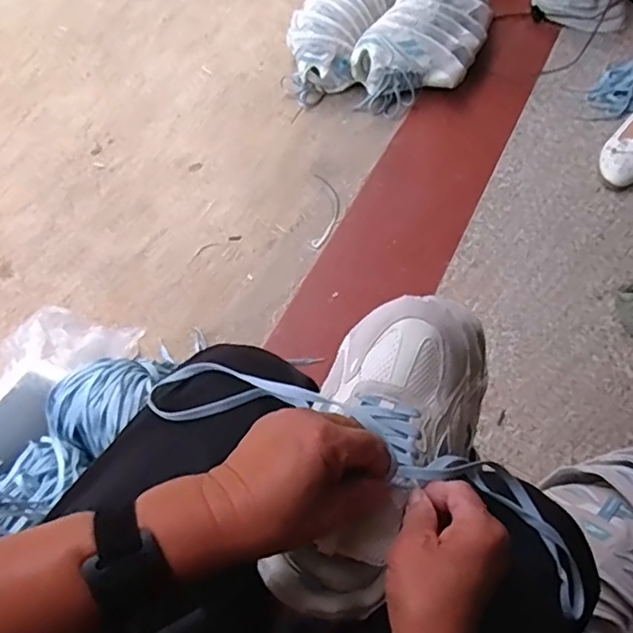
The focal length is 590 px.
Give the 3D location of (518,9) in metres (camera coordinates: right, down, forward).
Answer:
(0.477, -0.715, 1.414)

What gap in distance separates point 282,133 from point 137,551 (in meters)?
1.09

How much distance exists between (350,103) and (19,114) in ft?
2.34

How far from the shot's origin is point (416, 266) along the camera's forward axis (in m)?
1.04

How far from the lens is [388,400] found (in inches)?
16.53

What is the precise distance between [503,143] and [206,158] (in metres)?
0.60

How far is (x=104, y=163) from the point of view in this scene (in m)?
1.26

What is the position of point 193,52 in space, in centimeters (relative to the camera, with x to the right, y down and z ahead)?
(-27.7, -60.0, 142.3)

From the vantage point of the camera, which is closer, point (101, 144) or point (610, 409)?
point (610, 409)

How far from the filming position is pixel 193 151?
4.144ft

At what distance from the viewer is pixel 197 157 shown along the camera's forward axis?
1.25m

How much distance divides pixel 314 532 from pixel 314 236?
2.634ft

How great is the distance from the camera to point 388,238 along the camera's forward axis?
1.06 metres

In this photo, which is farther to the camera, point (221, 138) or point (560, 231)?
point (221, 138)

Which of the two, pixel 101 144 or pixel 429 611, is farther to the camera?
pixel 101 144

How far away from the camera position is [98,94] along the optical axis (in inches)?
54.28

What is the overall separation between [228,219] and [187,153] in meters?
0.22

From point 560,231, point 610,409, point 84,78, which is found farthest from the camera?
point 84,78

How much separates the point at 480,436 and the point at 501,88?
2.557 ft

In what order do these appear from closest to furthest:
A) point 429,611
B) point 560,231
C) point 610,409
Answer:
1. point 429,611
2. point 610,409
3. point 560,231

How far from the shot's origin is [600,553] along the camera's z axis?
623 millimetres

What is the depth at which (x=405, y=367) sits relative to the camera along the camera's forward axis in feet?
1.39

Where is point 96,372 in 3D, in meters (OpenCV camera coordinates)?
(-0.275, 0.072, 0.754)
